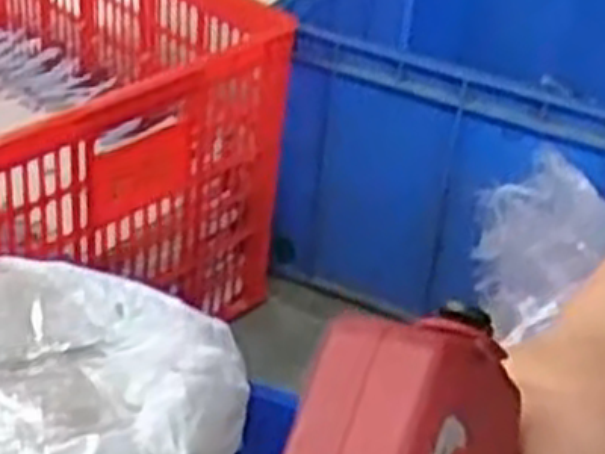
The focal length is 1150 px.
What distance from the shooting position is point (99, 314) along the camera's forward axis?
0.945 m

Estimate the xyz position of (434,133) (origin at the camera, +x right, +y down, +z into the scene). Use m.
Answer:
(0.154, -0.110, 1.377)

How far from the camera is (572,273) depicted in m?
0.969

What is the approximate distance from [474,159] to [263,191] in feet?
0.908

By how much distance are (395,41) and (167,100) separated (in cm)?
57.4

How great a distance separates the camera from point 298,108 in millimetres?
1439

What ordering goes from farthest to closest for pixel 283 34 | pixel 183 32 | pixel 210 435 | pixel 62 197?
1. pixel 183 32
2. pixel 283 34
3. pixel 62 197
4. pixel 210 435

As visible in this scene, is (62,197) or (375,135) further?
(375,135)

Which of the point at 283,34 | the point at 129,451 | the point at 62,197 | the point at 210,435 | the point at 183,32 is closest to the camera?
the point at 129,451

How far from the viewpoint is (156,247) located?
1341mm

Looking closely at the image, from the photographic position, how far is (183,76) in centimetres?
122.2

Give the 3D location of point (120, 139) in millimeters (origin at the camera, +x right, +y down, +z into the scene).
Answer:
(-194, -92, 1212)

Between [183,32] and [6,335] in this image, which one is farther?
[183,32]

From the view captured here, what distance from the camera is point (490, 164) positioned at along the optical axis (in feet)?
4.413

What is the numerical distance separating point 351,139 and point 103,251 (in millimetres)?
349

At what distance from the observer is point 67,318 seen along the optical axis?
936 mm

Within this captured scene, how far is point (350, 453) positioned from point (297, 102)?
1226 millimetres

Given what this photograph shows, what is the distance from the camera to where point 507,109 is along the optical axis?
132.1 cm

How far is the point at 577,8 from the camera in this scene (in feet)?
5.884

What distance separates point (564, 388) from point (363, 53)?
1169mm

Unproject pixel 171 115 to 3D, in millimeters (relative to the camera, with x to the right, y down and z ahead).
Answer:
(-145, -123, 1267)

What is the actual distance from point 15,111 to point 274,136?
1.142 feet

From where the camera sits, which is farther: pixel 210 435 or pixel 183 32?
pixel 183 32
